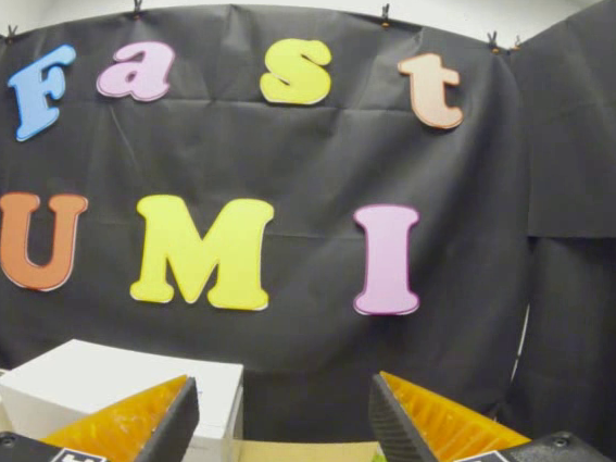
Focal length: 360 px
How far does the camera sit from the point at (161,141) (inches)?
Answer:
34.0 inches
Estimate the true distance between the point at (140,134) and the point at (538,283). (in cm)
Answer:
122.2 centimetres
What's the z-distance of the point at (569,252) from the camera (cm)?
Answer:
72.7 centimetres
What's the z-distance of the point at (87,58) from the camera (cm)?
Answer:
83.4 centimetres
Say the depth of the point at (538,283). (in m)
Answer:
0.839 metres
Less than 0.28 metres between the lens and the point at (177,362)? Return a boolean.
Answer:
false
